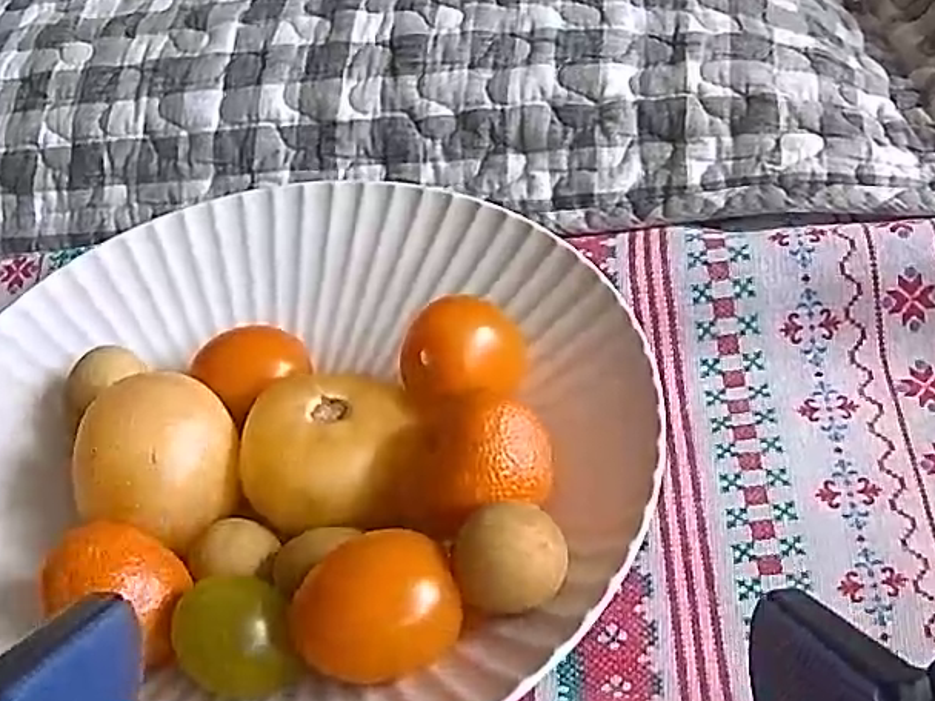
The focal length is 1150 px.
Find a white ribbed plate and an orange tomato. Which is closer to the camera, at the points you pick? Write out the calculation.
White ribbed plate: at (339, 265), depth ≈ 35.3 cm
Orange tomato: at (457, 348), depth ≈ 28.6 cm
Compare the depths: 28.6 < 35.3
Closer: orange tomato
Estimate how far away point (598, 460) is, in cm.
27.6
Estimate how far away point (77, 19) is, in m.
0.449
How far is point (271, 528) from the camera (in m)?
0.286
